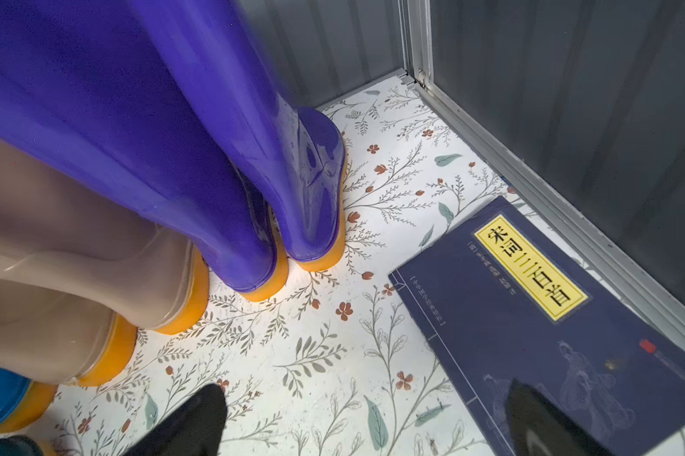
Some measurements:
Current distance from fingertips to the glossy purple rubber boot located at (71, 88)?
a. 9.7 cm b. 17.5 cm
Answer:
b
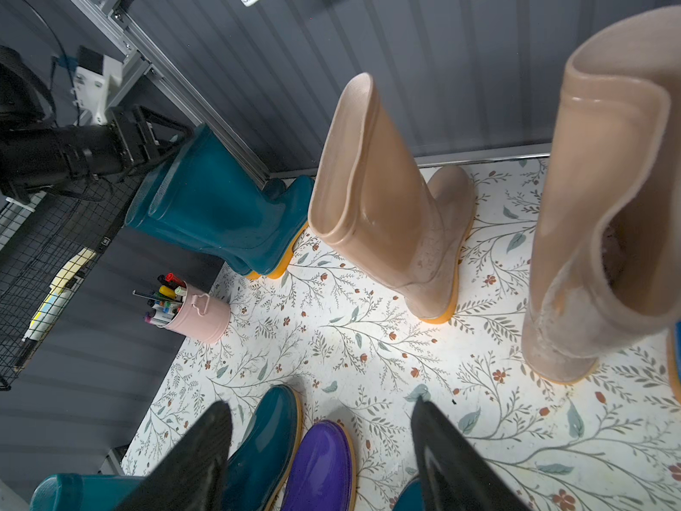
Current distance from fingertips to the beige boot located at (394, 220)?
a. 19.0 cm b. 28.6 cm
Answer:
a
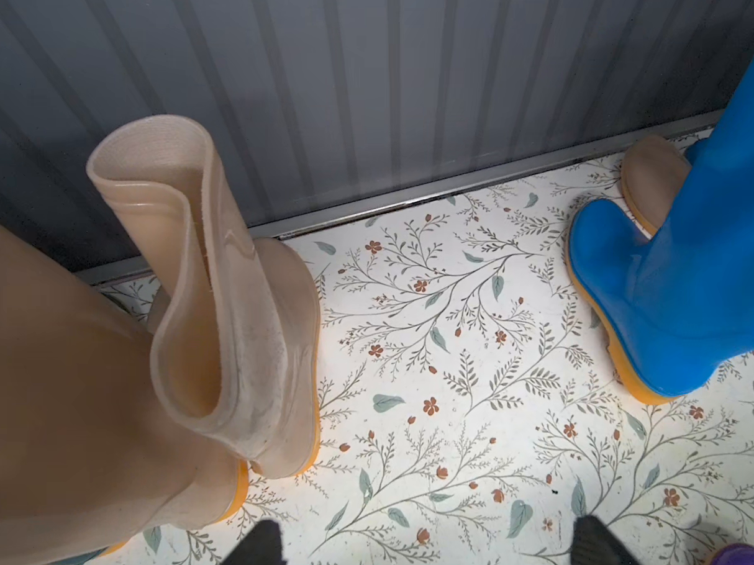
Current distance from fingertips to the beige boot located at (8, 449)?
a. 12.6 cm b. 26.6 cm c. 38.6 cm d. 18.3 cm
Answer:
d
